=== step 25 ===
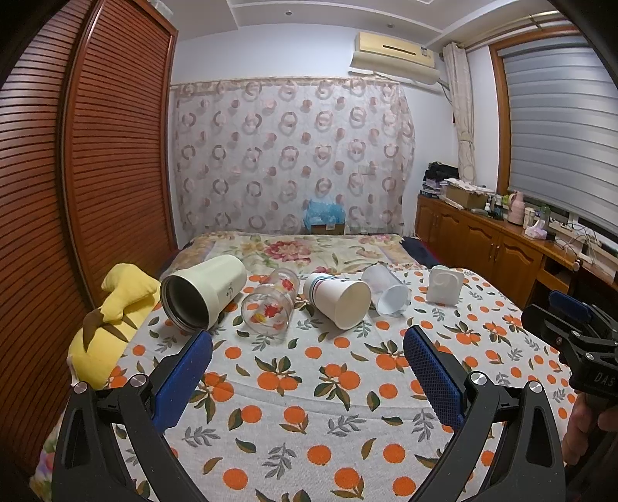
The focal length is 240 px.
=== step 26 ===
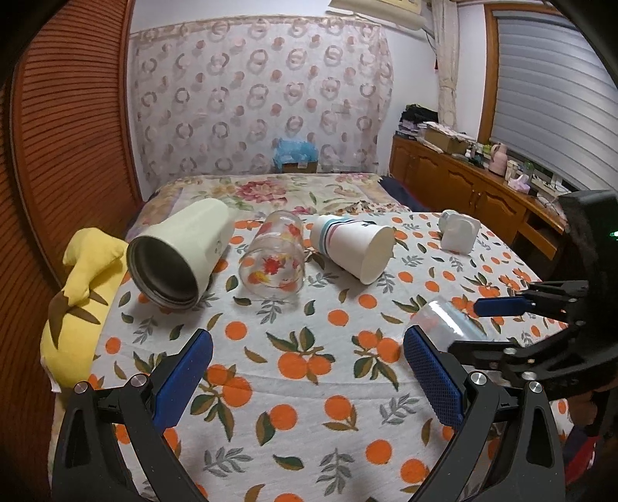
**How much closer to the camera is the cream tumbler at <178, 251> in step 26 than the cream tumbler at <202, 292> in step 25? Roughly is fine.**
9 cm

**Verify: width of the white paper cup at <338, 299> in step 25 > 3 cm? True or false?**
true

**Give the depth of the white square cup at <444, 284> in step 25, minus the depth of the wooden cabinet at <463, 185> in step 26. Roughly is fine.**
-96 cm

